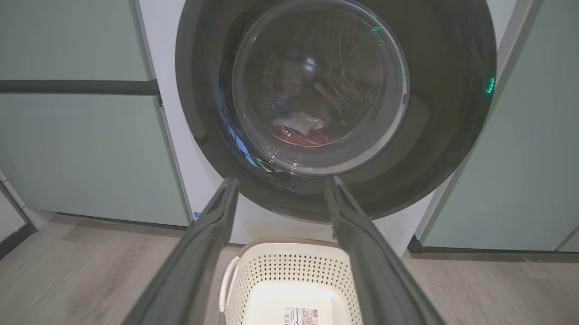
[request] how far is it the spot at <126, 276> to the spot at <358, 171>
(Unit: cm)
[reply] 69.8 cm
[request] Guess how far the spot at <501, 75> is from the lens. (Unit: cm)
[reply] 36.8 cm
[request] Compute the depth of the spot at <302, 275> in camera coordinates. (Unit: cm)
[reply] 57.6 cm
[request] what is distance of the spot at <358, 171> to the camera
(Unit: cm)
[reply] 45.2 cm
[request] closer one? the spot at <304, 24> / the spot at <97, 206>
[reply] the spot at <304, 24>
